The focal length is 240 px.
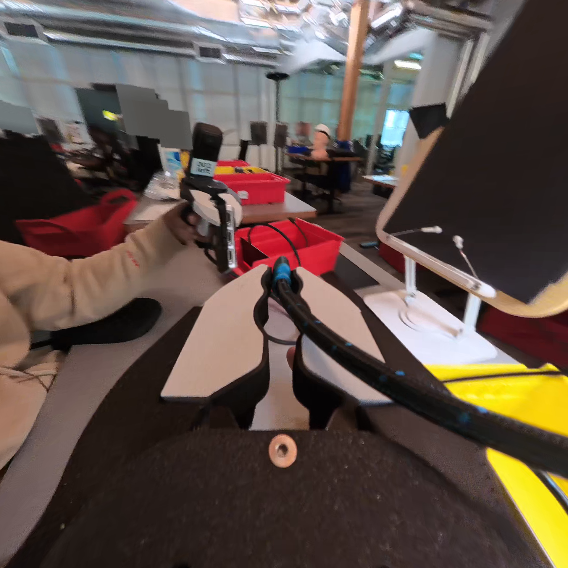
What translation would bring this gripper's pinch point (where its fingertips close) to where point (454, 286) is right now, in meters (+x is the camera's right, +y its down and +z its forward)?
(1.427, 0.032, 1.849)

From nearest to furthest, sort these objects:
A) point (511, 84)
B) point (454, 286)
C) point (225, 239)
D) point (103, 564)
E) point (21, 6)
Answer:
point (103, 564)
point (225, 239)
point (511, 84)
point (454, 286)
point (21, 6)

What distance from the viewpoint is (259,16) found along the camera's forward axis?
4.43 metres

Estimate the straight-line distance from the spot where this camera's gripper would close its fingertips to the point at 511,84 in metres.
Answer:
0.51

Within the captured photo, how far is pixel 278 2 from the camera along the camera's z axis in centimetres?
427.3

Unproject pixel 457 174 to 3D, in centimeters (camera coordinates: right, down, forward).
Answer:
(29.5, -18.7, 40.5)

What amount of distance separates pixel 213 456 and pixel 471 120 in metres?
0.58

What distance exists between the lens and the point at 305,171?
4089 mm

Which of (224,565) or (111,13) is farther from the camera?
(111,13)

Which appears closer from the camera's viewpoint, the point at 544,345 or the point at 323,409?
the point at 323,409

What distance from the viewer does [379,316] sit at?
52.4 centimetres

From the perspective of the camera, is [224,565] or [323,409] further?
[323,409]

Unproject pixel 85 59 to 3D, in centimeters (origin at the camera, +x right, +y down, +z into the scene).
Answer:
(-380.5, -430.3, 455.8)

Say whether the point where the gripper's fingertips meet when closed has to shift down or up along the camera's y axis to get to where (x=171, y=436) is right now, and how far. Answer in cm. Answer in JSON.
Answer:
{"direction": "down", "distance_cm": 4.3}

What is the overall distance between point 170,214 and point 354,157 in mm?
3593

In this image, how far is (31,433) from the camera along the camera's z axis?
310mm

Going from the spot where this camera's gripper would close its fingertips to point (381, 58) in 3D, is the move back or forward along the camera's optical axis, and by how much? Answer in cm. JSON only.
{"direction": "forward", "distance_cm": 465.2}

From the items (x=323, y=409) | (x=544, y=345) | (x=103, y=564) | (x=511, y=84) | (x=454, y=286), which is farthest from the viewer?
(x=454, y=286)

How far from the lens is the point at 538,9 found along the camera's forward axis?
35.6 cm

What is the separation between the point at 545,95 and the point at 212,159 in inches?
19.13

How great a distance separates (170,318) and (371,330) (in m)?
0.51

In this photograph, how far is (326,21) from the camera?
4.26 meters

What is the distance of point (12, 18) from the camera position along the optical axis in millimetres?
3980

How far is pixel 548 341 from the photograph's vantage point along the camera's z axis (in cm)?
127.7

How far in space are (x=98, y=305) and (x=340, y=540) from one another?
20.51 inches

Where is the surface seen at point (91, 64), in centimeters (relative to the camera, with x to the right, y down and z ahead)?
(-373.3, -424.9, 461.6)

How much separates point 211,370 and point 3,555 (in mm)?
362
